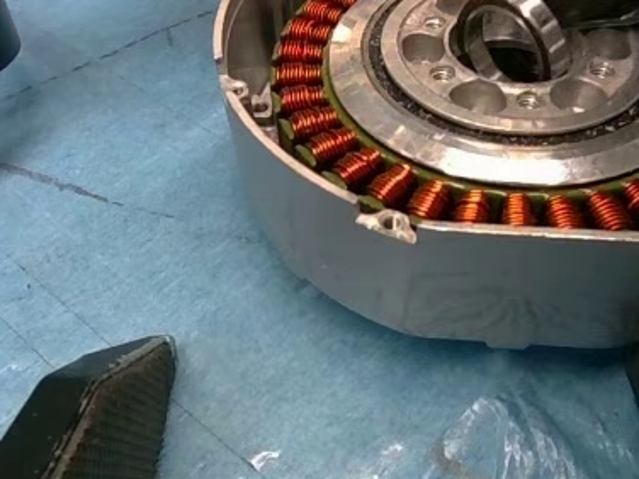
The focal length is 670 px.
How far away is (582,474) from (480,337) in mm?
26

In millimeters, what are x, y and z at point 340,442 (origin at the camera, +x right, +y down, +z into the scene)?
(3, 30, 97)

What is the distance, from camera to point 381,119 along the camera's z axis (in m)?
0.100

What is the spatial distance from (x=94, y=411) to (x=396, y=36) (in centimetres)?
7.3

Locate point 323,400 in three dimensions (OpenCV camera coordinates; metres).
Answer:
(0.001, 0.025, 0.102)

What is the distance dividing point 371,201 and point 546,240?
0.066ft

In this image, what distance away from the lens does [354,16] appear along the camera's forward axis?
0.384 ft

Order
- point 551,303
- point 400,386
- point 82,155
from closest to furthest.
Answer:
point 551,303, point 400,386, point 82,155

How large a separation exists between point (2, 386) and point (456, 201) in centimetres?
7.8

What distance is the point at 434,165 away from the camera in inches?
3.75

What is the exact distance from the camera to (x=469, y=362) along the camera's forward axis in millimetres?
103

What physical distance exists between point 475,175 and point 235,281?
1.85 inches

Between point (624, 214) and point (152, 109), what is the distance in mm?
103

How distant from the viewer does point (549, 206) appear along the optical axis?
9.2 cm

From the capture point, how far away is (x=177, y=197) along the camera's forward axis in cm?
13.3

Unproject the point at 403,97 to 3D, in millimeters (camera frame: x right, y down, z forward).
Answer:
(13, -21, 103)

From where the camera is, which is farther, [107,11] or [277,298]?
[107,11]

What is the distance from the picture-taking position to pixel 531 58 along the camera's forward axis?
0.106 metres

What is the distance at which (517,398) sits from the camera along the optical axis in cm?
9.8

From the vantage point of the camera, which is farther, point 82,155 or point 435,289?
point 82,155

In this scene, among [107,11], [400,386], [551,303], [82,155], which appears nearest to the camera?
[551,303]

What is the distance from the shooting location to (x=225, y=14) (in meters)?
0.106

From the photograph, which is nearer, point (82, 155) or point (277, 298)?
point (277, 298)
